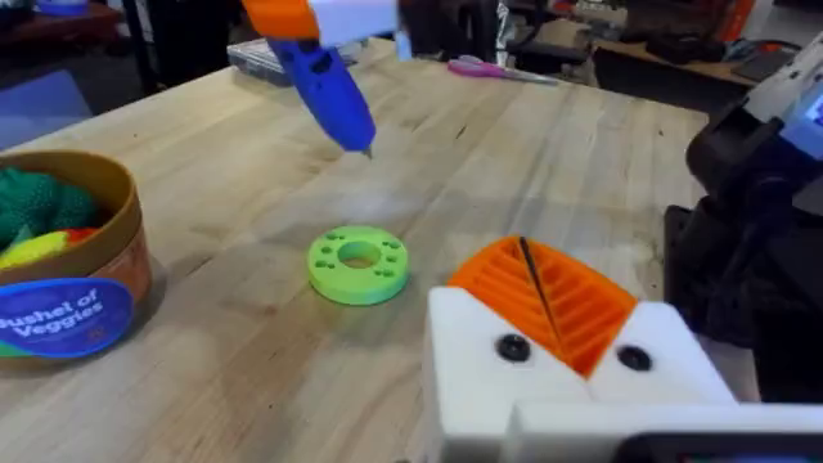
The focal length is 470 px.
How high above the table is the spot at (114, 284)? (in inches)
It's 2.3 in up.

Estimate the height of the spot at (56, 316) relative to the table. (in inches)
Its height is 2.1 in.

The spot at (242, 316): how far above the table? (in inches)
It's 0.0 in up.

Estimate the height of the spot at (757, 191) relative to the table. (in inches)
It's 5.0 in up.

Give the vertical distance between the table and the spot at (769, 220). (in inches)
Its height is 4.1 in.

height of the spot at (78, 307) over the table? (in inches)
It's 2.2 in up.

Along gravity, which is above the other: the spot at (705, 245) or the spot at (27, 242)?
It's the spot at (27, 242).

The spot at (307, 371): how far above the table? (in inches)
It's 0.0 in up.

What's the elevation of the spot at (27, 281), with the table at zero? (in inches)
It's 3.4 in up.

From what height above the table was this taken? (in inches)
The camera is at 11.2 in.

